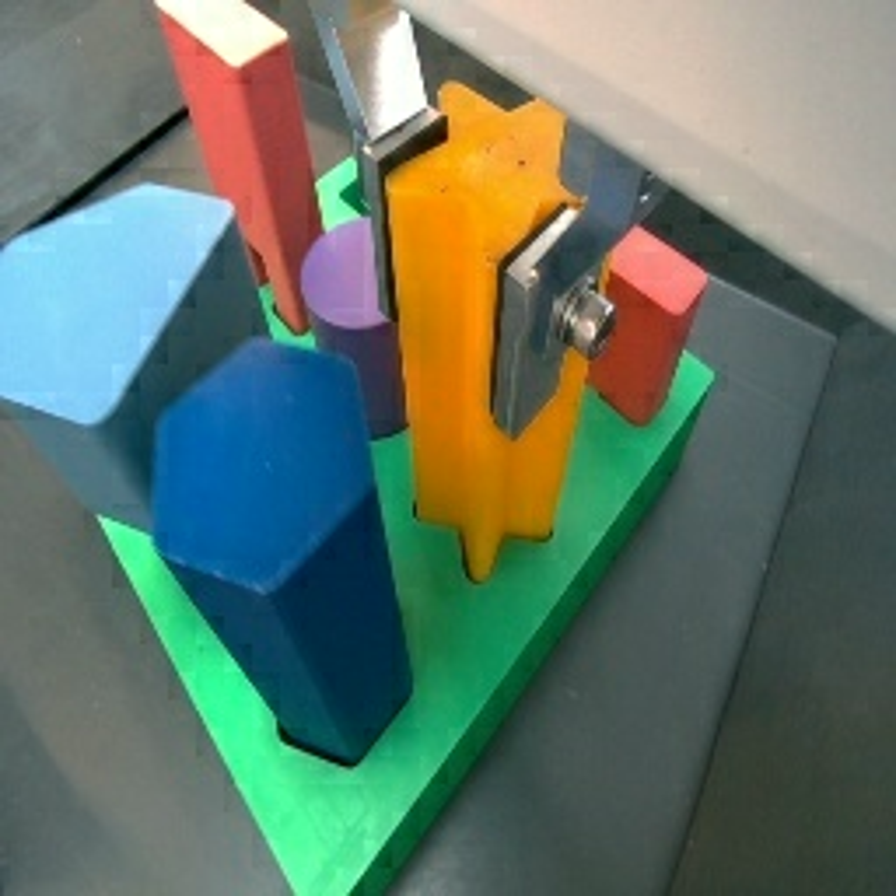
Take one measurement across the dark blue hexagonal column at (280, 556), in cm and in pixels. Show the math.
Actual span ≈ 4.2 cm
Endpoints: (177, 574), (384, 538)
Span in the image = √((384 − 177)² + (574 − 538)²) = 210 px
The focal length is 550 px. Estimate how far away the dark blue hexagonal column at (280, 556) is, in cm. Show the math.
Depth = focal length × actual span ÷ span in the image = 550 × 4.2 ÷ 210 = 11.0 cm
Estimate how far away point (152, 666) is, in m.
0.251
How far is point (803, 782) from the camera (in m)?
0.187
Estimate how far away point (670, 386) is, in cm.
24.0
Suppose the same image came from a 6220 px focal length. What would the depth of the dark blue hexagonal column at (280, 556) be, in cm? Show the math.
Depth = focal length × actual span ÷ span in the image = 6220 × 4.2 ÷ 210 = 124.4 cm
